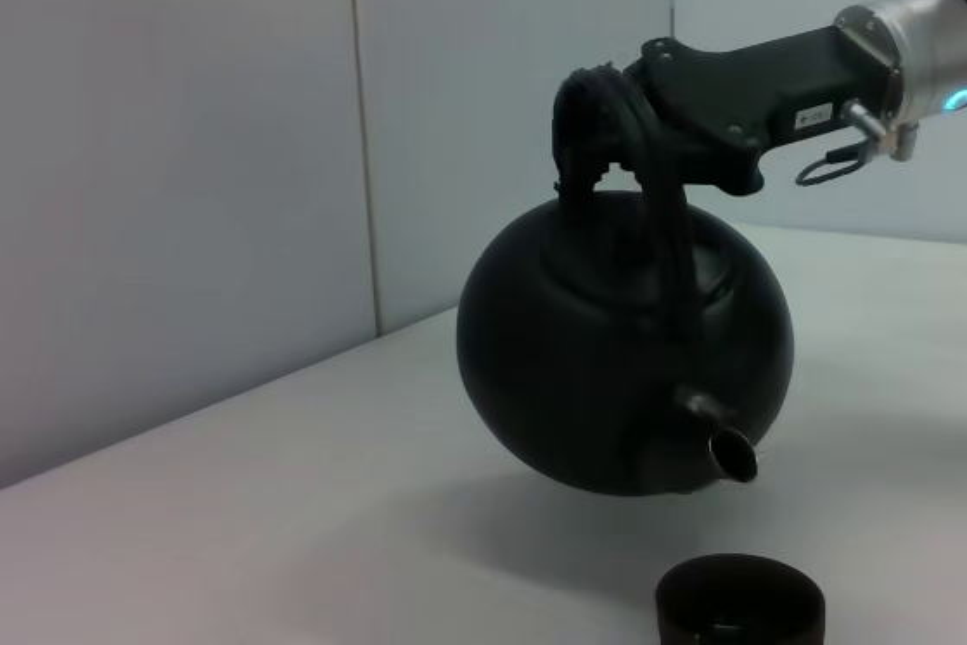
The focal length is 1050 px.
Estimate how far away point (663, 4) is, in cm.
96.7
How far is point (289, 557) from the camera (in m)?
0.422
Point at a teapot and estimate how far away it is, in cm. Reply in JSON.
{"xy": [606, 353], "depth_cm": 35.5}
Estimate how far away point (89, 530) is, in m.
0.453
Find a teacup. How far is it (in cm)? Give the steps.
Position in the image: (739, 606)
Edges: (656, 599), (824, 599)
Span in pixels = 824 - 656 = 168 px
Actual span ≈ 5.1 cm
Depth = focal length × actual span / span in pixels = 1050 × 5.1 / 168 = 31.9 cm
